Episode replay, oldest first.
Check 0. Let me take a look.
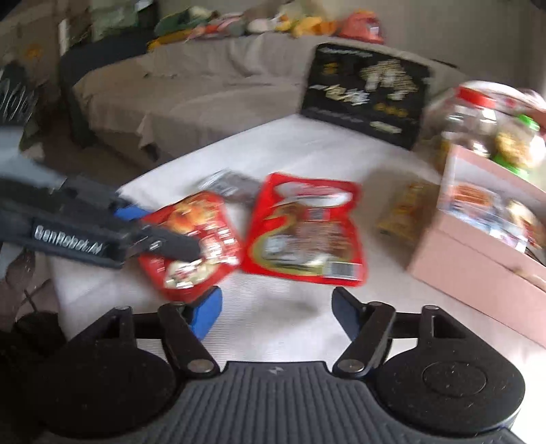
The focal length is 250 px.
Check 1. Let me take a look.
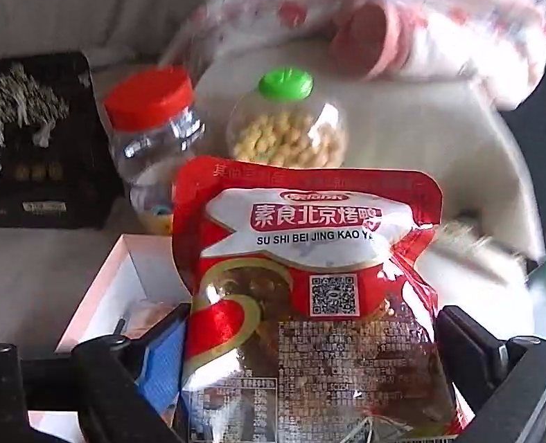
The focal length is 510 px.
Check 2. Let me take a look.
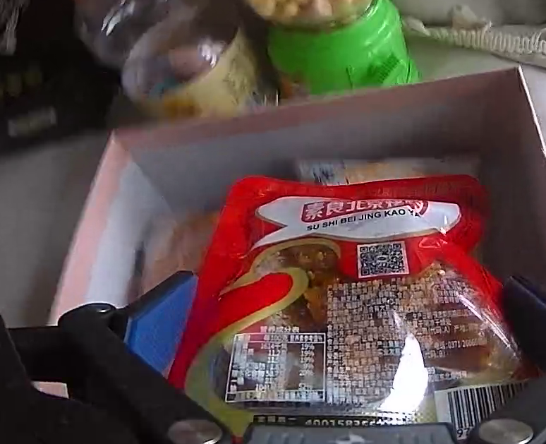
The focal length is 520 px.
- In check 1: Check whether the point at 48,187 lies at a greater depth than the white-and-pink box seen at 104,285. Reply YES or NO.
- YES
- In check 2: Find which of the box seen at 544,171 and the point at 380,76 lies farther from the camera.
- The point at 380,76
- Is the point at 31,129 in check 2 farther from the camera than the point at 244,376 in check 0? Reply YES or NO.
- YES
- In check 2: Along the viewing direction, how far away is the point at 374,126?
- 21.9 cm
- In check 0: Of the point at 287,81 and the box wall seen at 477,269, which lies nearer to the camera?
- The box wall seen at 477,269
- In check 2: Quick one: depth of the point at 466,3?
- 28.0 cm
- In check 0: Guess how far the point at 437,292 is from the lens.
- 18.0 cm
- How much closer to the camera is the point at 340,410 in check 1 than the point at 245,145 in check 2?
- 13.1 cm
